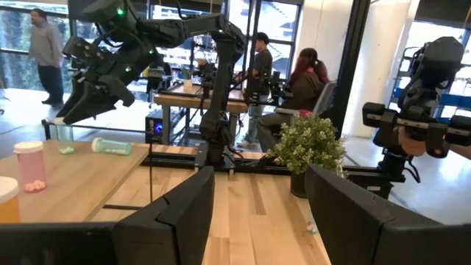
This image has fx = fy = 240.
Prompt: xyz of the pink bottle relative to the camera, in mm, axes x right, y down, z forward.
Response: (-255, 18, 287)

